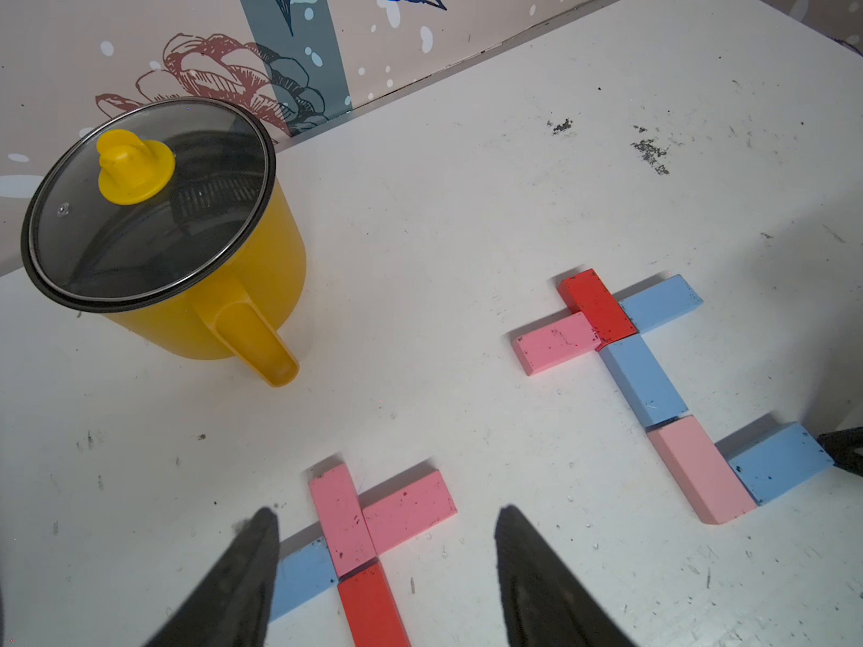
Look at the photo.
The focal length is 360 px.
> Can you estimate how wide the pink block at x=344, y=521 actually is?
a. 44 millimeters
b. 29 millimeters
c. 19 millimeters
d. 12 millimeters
b
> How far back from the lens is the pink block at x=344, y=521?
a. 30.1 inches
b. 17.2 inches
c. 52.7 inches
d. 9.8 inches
d
